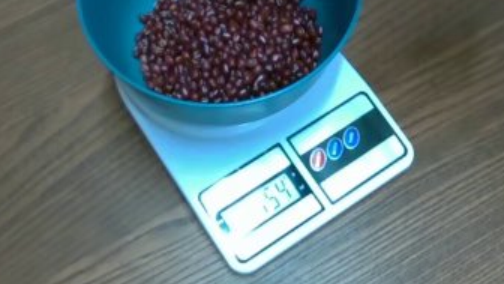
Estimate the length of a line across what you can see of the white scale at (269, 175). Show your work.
Real size ≈ 15.0 cm
Edge pixels: (177, 181), (350, 65)
Size in the image = sqrt((350 - 177)^2 + (181 - 65)^2) = 208 px
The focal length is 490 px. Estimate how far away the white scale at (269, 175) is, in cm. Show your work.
Distance = focal length * real size / size in the image = 490 * 15.0 / 208 = 35.3 cm
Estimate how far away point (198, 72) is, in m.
0.32
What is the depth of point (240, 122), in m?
0.30
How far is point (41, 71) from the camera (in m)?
0.39
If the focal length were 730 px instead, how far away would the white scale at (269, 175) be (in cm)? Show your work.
Distance = focal length * real size / size in the image = 730 * 15.0 / 208 = 52.6 cm
